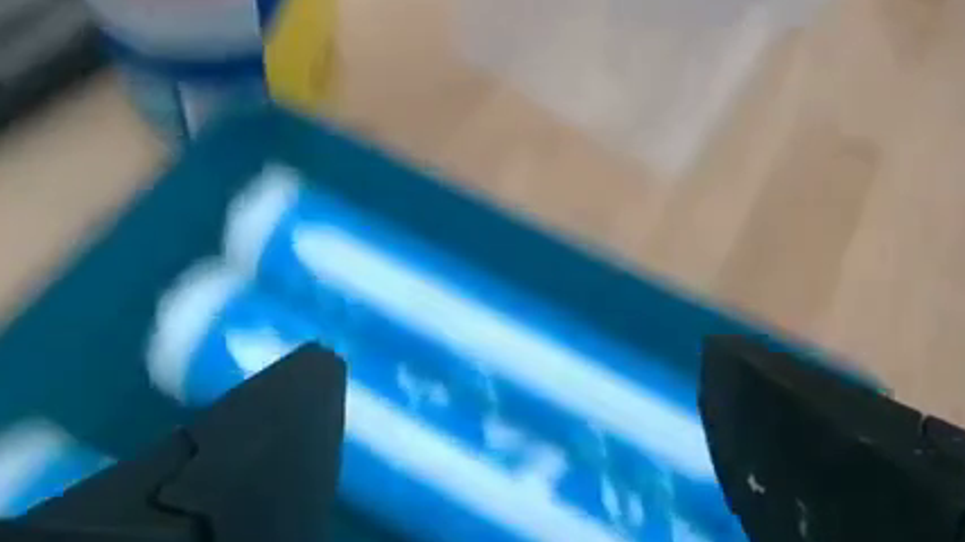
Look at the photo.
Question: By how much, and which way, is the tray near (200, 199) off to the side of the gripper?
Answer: Left 10.4 centimetres

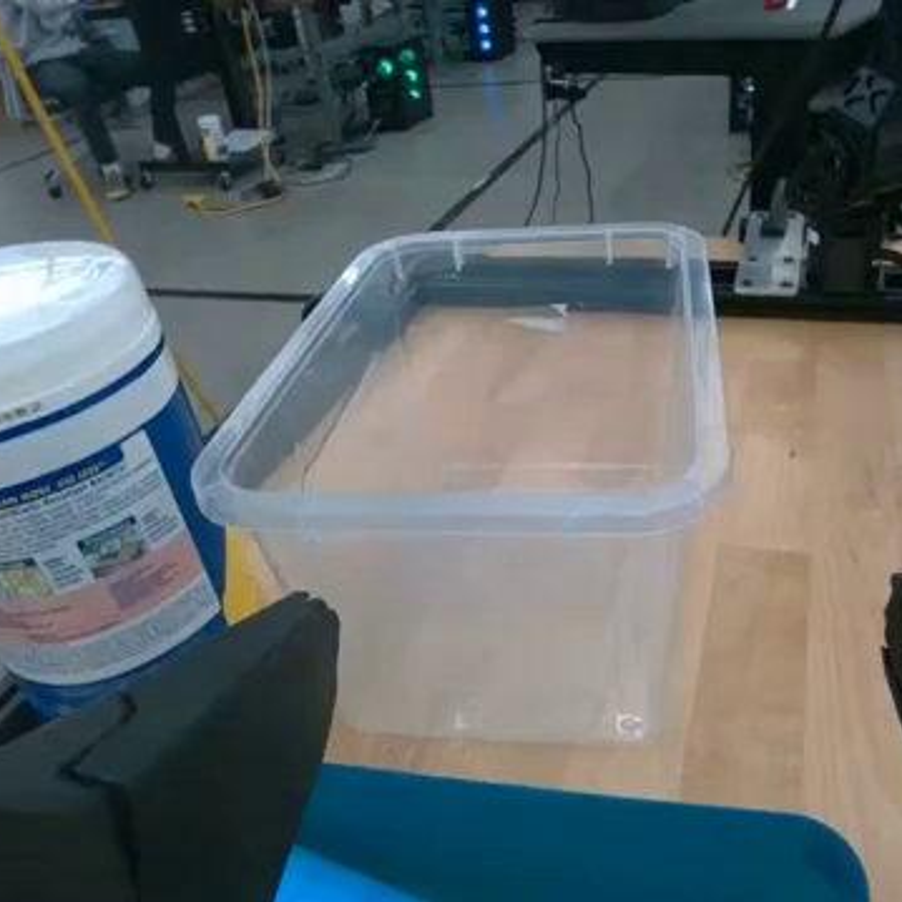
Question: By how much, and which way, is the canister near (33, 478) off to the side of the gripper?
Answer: Left 17.6 centimetres

